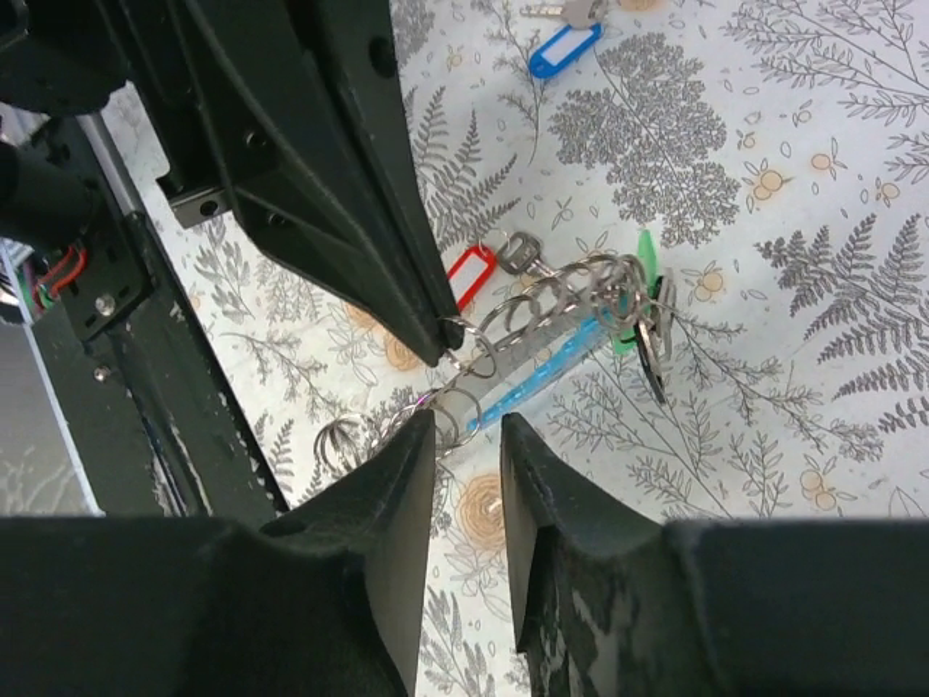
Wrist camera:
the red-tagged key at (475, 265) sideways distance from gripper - 0.3 centimetres to the right
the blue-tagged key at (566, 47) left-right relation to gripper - Right
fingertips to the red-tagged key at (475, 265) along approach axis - 16.7 centimetres
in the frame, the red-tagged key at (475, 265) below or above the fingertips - Above
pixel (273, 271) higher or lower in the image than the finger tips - Higher
